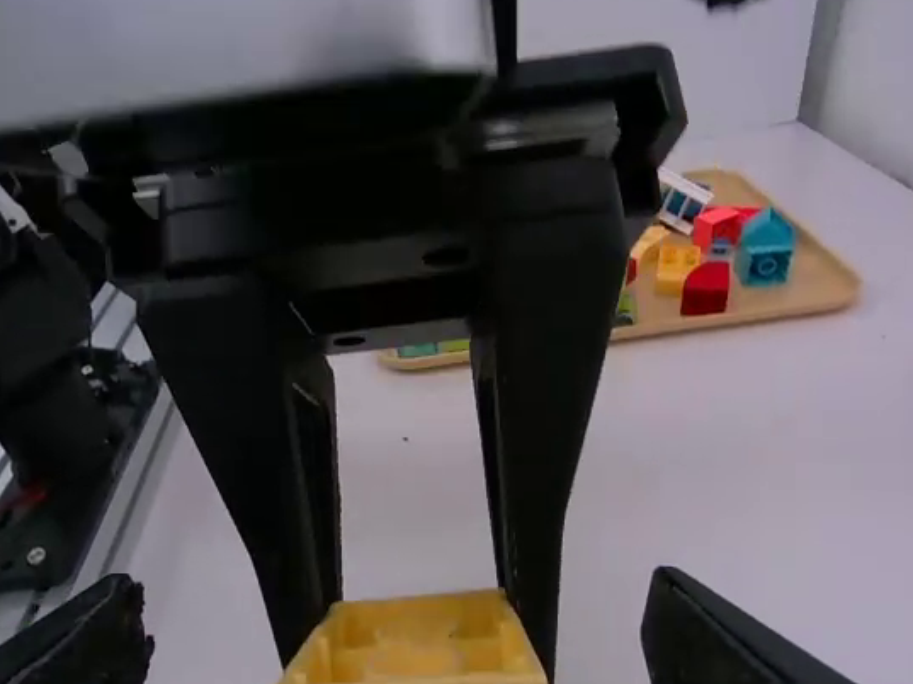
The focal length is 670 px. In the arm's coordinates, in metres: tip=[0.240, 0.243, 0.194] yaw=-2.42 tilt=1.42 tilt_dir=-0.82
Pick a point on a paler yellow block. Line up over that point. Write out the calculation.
Paler yellow block: pixel (419, 679)
Going straight down, the gripper lands at: (399, 624)
Offset right in the picture ~ 0.005 m
Offset up in the picture ~ -0.017 m
Picture right, in the arm's axes = (cos(yaw), sin(yaw)) = (cos(-2.42), sin(-2.42)) = (-0.751, -0.661)
Picture up, in the arm's axes = (-sin(yaw), cos(yaw)) = (0.661, -0.751)
Move = offset right * picture right + offset up * picture up = 0.005 * (-0.751, -0.661) + (-0.017) * (0.661, -0.751) = (-0.015, 0.009) m
Target = tip + move = (0.240, 0.243) + (-0.015, 0.009) = (0.225, 0.252) m
Distance to move = sqrt((-0.015)**2 + 0.009**2) = 0.017 m
Lined up to begin with (within 0.02 m)? 0.017 < 0.02, so yes
